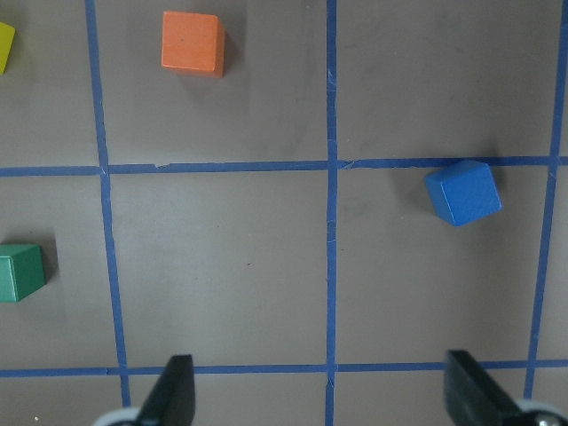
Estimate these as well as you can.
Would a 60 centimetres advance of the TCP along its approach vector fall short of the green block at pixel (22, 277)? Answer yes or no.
No.
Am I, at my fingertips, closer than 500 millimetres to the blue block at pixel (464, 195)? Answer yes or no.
Yes.
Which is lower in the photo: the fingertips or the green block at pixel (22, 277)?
The fingertips.
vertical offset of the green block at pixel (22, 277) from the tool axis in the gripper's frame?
Down 3.3 centimetres.
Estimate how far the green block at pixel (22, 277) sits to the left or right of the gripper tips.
Left 28.6 centimetres.
